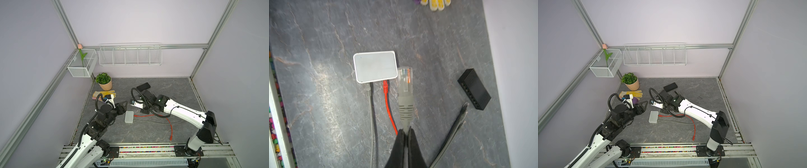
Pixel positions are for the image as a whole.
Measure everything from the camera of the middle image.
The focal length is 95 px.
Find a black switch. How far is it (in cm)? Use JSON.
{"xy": [474, 89], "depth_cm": 34.0}
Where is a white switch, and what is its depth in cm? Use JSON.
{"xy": [375, 66], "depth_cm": 24.2}
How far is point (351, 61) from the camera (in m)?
0.245
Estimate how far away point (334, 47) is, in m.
0.234
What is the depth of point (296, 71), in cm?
21.0
